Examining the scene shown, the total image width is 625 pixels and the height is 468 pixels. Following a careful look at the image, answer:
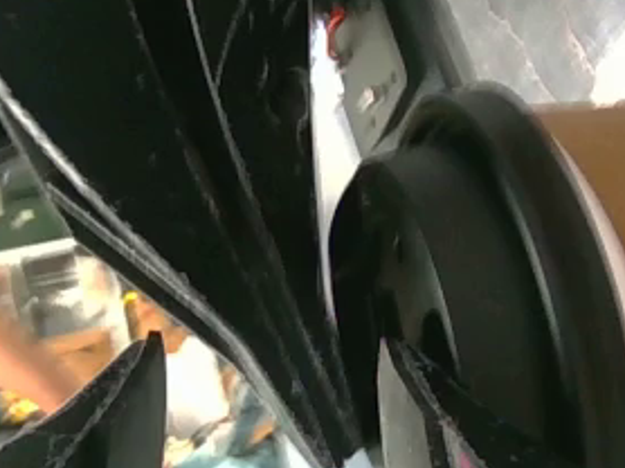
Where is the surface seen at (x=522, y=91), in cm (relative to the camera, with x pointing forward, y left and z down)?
(31.0, -7.3, -5.0)

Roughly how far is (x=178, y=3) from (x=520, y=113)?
51 millimetres

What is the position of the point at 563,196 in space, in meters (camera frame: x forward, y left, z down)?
(0.116, -0.033, -0.005)

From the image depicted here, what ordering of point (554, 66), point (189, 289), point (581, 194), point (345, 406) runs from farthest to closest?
point (554, 66) > point (345, 406) > point (189, 289) > point (581, 194)

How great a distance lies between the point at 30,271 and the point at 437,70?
358.5 cm

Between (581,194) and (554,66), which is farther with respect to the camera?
(554,66)

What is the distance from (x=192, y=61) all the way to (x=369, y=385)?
7.4 centimetres

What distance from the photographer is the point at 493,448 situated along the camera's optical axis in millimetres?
95

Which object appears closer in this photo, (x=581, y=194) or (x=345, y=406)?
(x=581, y=194)

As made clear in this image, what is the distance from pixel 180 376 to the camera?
1.08 m

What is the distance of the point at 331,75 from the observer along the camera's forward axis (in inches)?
19.50

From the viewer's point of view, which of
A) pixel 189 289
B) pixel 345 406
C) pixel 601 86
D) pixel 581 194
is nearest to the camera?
pixel 581 194

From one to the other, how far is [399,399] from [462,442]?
32 millimetres

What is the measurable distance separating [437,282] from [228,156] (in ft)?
0.13

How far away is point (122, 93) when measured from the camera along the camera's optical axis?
121 millimetres

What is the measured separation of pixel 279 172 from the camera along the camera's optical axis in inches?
5.64

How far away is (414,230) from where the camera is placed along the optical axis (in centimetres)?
12.8

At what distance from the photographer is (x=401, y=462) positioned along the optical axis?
0.13 m

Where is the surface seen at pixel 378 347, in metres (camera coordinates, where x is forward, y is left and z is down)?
(0.162, -0.012, 0.021)

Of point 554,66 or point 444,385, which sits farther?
point 554,66

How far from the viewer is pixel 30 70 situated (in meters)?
0.11

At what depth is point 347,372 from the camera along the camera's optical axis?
6.75 inches
